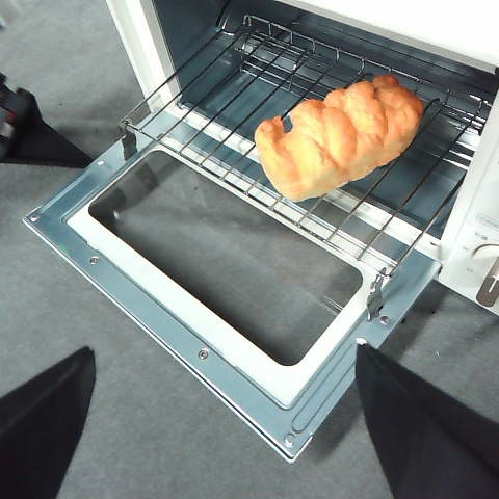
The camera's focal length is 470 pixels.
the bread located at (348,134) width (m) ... 0.06
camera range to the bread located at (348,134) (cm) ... 28
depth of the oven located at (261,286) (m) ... 0.38
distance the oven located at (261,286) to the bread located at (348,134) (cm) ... 15
